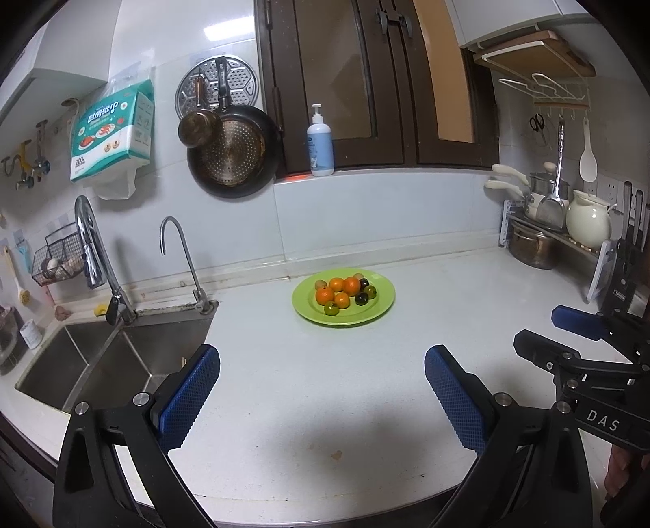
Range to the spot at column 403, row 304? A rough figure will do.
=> 50 cm
